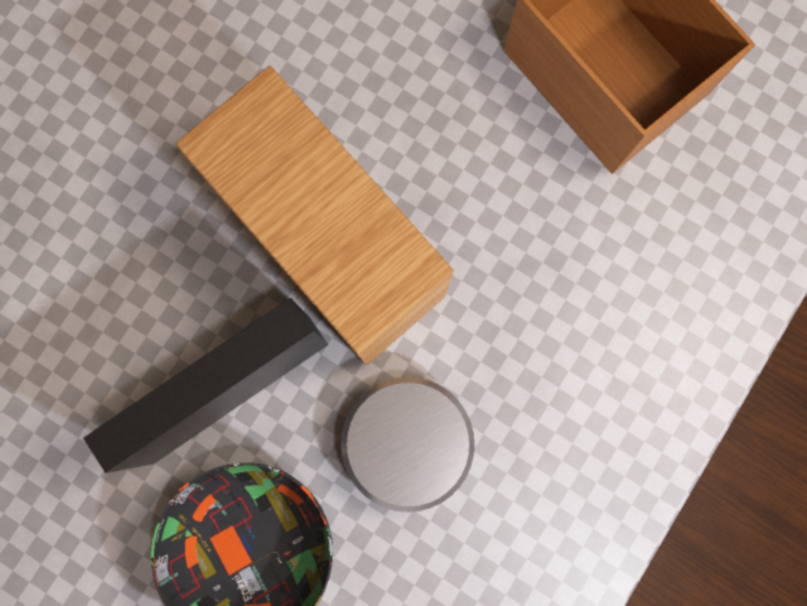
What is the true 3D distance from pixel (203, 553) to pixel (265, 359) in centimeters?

15.9

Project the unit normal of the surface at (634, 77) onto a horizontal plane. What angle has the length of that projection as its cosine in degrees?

90

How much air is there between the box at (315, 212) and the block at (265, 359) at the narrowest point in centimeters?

0.8

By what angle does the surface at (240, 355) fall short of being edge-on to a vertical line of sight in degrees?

90

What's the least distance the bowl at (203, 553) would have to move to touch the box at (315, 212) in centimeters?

8.3

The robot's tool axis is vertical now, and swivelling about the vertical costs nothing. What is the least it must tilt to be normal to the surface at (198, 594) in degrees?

57

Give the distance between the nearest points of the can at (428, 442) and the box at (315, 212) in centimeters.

1.6

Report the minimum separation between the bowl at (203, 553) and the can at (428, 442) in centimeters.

2.5

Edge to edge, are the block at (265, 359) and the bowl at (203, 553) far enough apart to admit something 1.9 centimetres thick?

yes

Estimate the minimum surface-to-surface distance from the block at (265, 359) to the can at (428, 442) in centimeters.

4.2

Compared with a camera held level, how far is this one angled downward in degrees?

83

